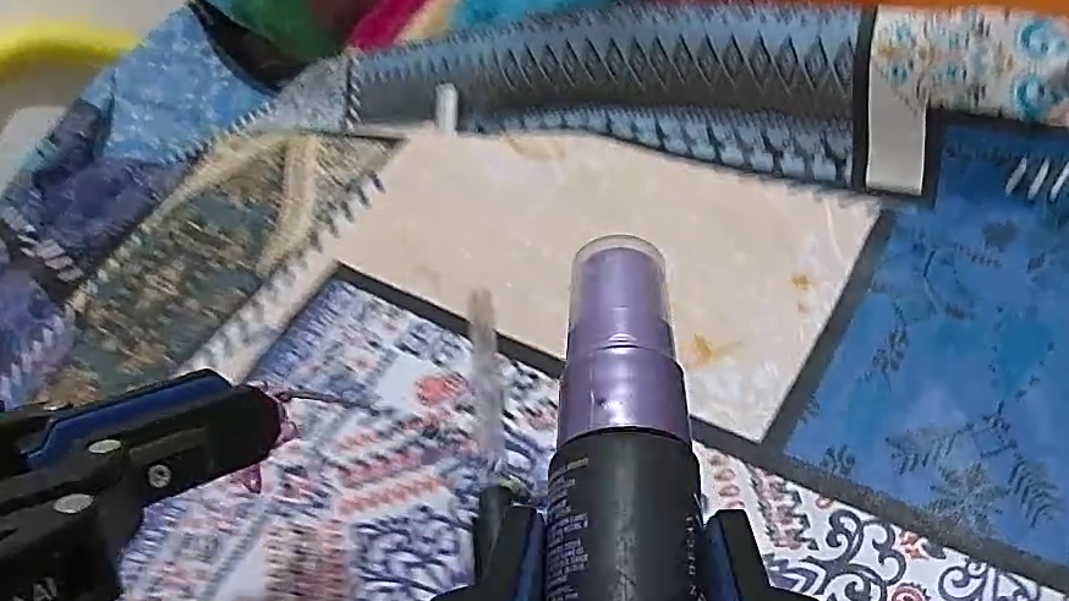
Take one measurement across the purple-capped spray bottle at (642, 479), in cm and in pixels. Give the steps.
Real size ≈ 2.3 cm
Edge pixels: (548, 479), (700, 479)
Size in pixels = 700 − 548 = 152 px
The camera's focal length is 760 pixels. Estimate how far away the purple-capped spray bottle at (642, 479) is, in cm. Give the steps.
Depth = focal length × real size ÷ size in pixels = 760 × 2.3 ÷ 152 = 11.5 cm
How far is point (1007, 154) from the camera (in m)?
0.26
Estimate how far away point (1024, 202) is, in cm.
25.5
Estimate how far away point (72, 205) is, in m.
0.41
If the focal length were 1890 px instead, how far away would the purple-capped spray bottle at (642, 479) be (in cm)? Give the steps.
Depth = focal length × real size ÷ size in pixels = 1890 × 2.3 ÷ 152 = 28.6 cm
